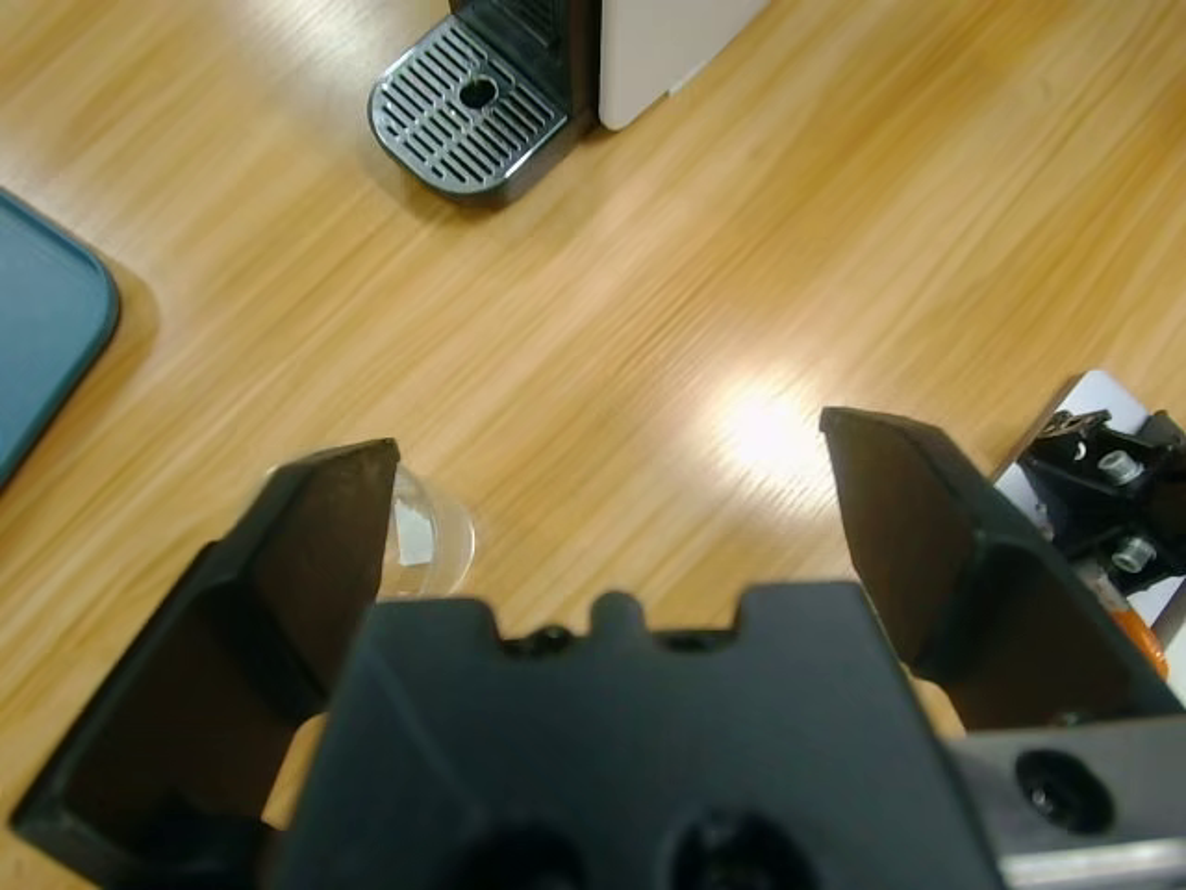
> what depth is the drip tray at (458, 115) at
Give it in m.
Depth: 0.273 meters.
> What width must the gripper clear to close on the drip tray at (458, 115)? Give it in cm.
roughly 8.6 centimeters
